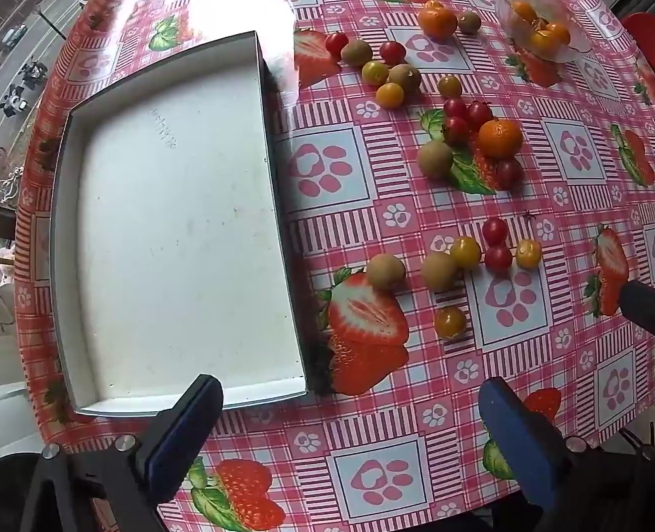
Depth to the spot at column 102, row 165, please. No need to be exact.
28 centimetres
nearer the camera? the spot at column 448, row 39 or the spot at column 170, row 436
The spot at column 170, row 436
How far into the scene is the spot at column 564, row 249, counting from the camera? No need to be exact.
25 centimetres
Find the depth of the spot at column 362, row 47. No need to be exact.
27 centimetres
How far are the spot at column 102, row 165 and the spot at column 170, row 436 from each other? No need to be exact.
35 centimetres
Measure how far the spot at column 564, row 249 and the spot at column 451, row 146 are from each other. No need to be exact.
16 centimetres
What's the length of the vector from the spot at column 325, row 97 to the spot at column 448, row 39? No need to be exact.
19 centimetres
